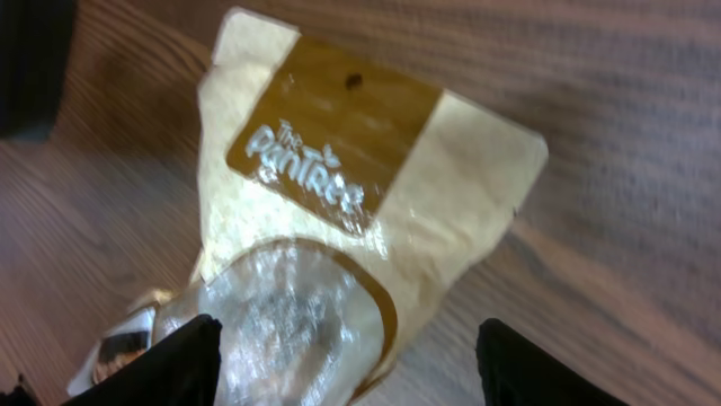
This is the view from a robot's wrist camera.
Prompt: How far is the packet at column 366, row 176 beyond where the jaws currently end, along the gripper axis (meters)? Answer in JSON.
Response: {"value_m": 0.057}

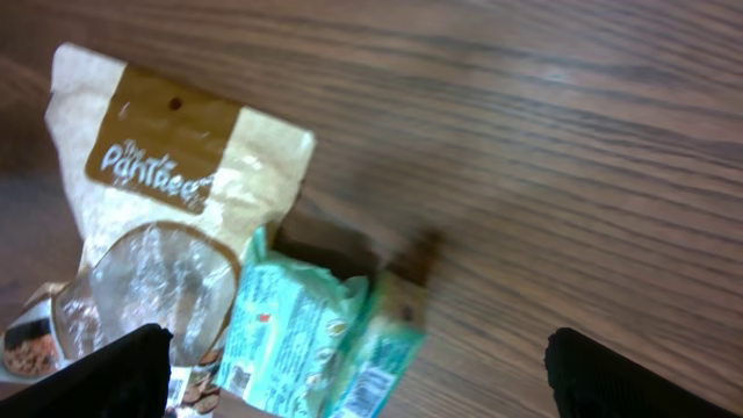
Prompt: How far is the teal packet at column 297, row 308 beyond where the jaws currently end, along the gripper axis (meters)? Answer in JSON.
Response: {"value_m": 0.093}

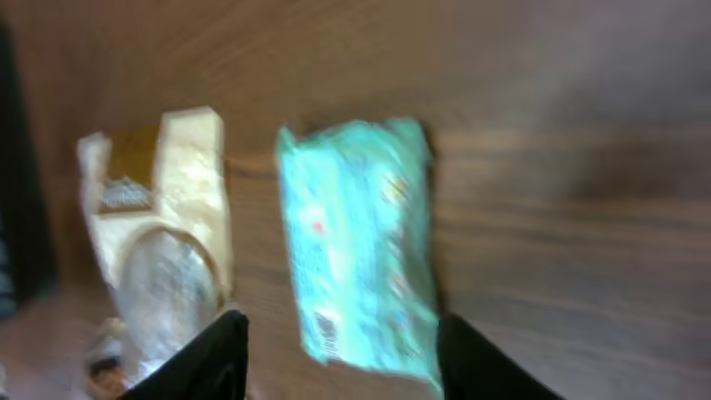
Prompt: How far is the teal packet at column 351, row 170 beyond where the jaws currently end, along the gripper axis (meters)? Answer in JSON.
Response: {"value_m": 0.067}

